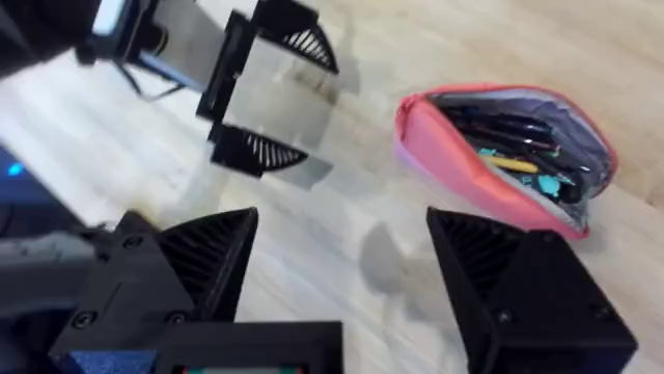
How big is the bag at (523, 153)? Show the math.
True size ≈ 21.6 cm
Edges: (404, 100), (603, 189)
Size in pixels = sqrt((603 - 404)^2 + (189 - 100)^2) = 218 px
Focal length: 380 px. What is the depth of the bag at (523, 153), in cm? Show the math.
Distance from the camera = focal length * true size / size in pixels = 380 * 21.6 / 218 = 37.7 cm
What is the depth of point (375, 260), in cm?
47.4
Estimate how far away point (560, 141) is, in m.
0.388
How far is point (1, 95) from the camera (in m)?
0.678
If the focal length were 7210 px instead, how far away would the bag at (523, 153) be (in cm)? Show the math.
Distance from the camera = focal length * true size / size in pixels = 7210 * 21.6 / 218 = 714.4 cm
